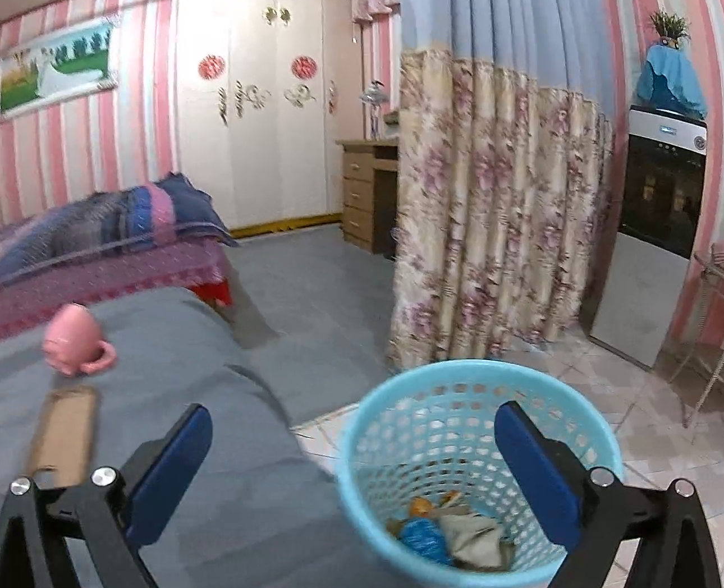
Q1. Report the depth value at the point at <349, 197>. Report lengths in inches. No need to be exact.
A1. 92

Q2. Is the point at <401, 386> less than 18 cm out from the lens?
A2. No.

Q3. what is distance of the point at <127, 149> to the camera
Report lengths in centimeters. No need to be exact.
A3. 233

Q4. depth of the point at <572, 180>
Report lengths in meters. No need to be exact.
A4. 0.94

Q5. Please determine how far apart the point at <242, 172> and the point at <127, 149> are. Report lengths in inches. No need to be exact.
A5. 46

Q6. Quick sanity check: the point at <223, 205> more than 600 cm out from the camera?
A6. No.

